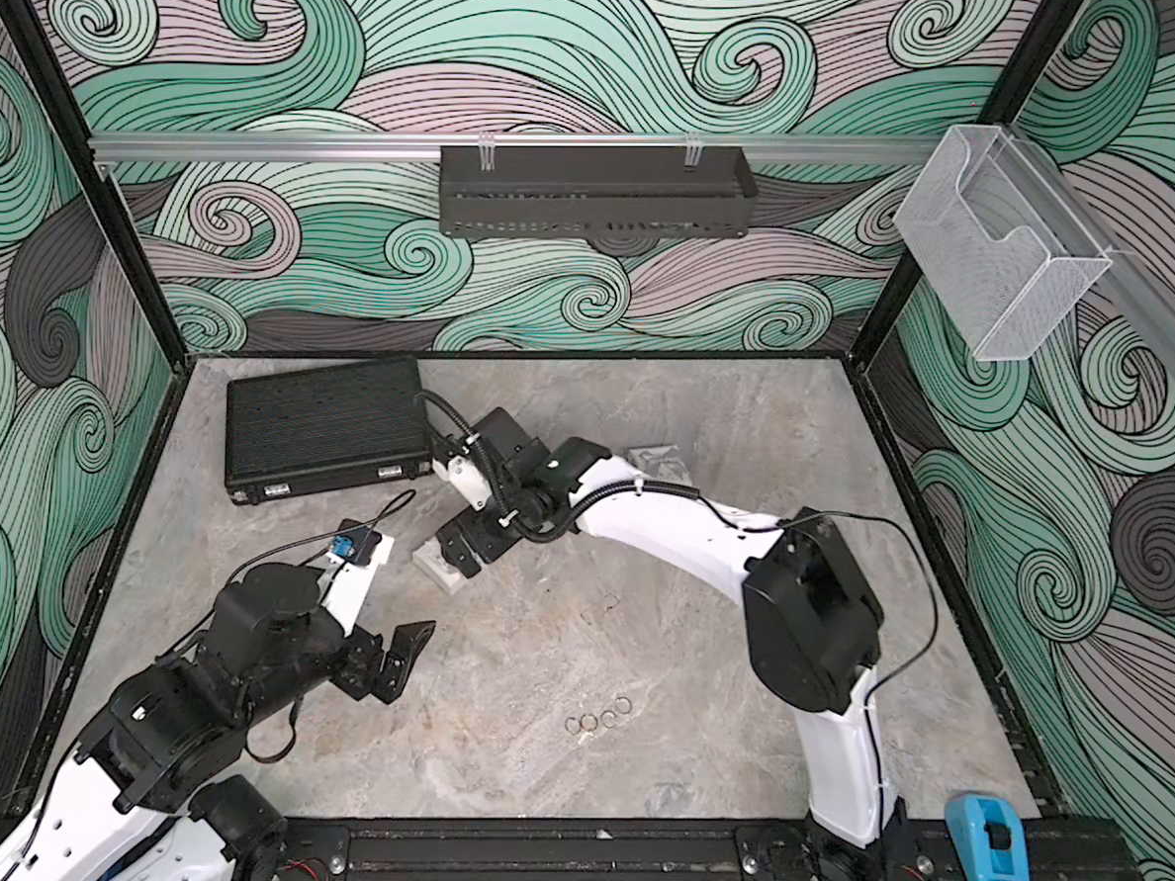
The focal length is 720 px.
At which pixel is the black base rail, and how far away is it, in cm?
(774, 855), 74.8 cm
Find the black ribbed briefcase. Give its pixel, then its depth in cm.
(289, 436), 105.0 cm
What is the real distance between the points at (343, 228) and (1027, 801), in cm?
112.4
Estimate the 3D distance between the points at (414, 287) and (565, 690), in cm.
65.4
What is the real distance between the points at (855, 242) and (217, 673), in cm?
107.7
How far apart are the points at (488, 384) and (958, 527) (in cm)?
73.1
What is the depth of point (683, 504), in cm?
58.6
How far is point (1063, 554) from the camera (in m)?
0.853
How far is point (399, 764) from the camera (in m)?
0.818
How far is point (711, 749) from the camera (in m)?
0.826
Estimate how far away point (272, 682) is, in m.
0.545
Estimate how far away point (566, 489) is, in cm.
64.1
